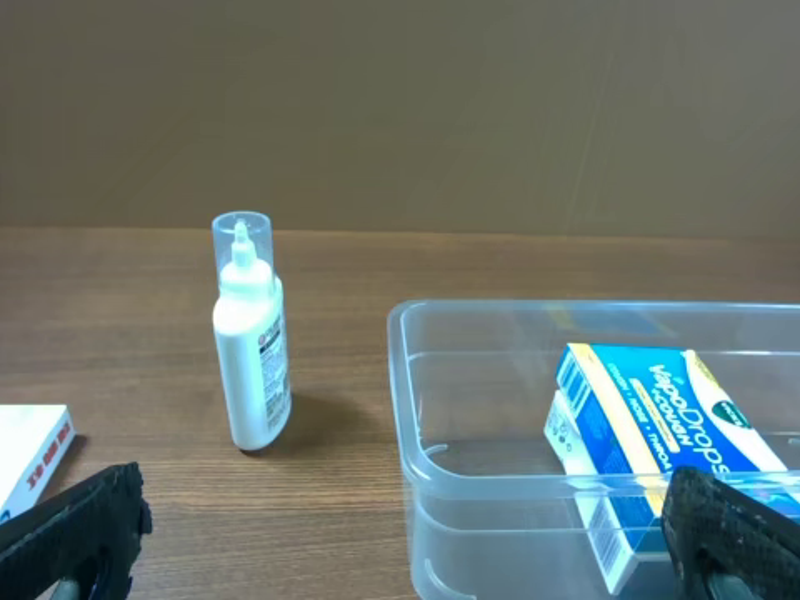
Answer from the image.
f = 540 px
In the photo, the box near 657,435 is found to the right of the gripper.
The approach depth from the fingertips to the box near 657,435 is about 12.7 centimeters.
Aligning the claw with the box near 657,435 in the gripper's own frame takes 11.6 centimeters right and 9.4 centimeters down.
